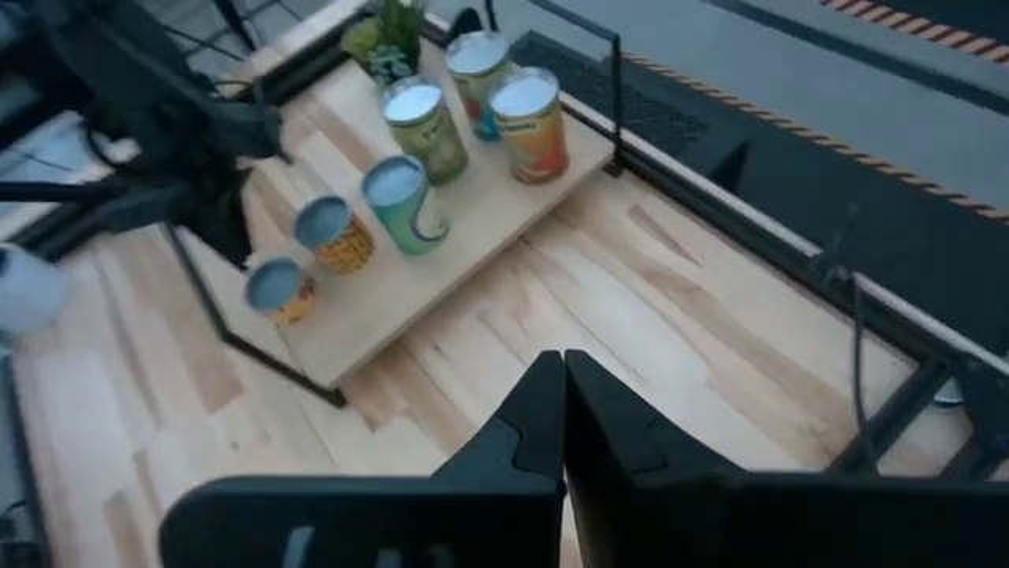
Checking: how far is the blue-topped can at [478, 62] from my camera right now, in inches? about 20.9 inches
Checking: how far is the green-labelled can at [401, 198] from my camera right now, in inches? about 19.2 inches
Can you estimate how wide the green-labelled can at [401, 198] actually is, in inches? about 2.3 inches
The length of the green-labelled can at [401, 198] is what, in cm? about 10.1 centimeters
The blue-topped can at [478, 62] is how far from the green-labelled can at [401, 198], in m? about 0.170 meters
